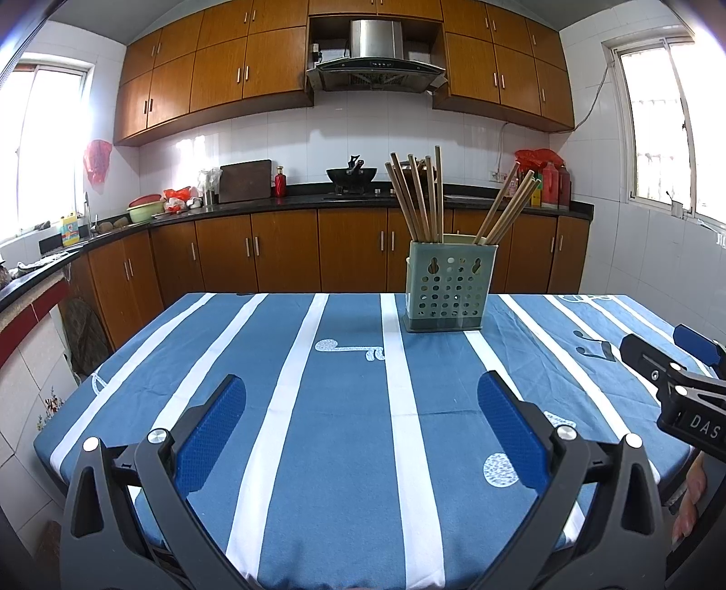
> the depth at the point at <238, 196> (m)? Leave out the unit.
1.801
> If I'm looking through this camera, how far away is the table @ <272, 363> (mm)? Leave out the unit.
347
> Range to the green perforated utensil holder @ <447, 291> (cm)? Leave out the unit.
40.0
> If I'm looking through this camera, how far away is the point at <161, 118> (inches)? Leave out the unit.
50.0
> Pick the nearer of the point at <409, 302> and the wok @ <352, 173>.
point at <409, 302>
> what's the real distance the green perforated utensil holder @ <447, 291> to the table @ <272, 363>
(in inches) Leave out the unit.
10.5
